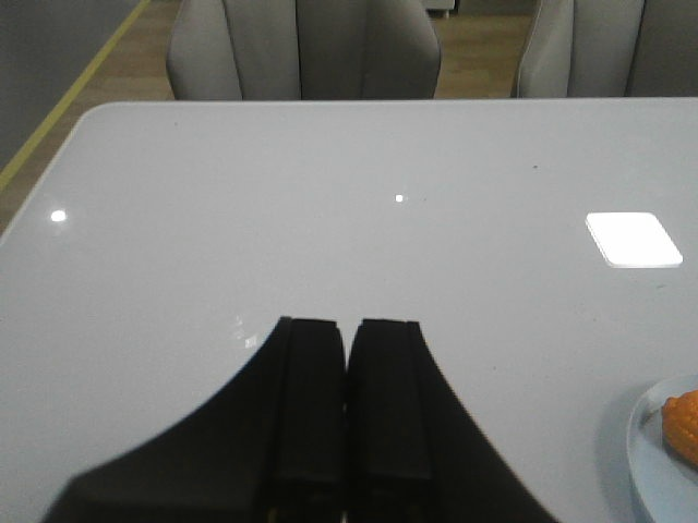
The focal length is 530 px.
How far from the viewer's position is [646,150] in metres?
0.726

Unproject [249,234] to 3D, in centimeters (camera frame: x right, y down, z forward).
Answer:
(-11.2, -0.3, 59.5)

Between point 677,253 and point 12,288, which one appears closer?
point 12,288

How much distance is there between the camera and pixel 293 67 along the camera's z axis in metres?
1.068

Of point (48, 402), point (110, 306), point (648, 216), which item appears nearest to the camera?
point (48, 402)

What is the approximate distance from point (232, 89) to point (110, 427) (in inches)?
29.10

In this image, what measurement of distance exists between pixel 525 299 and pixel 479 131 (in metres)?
0.317

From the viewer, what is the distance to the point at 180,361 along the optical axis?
1.536 ft

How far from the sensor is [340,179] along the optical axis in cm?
67.6

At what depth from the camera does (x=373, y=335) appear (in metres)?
0.110

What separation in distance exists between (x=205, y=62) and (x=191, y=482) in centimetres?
98.4

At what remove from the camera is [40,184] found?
66.2 cm

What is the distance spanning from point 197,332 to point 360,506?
0.445 metres

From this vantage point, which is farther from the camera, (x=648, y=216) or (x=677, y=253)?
(x=648, y=216)

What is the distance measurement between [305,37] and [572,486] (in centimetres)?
90.7

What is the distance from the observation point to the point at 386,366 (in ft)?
0.323

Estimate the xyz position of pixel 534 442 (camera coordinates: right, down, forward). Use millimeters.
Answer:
(142, 158, 413)

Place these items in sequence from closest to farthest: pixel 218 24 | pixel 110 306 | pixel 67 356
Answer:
pixel 67 356, pixel 110 306, pixel 218 24

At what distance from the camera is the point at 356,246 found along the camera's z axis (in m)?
0.580

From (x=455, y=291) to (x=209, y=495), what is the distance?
0.486 meters

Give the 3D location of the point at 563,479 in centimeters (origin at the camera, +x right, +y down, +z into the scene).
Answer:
(15.5, 17.6, 39.1)

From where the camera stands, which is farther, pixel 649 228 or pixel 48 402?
pixel 649 228

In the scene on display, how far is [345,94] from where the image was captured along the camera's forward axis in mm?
1079
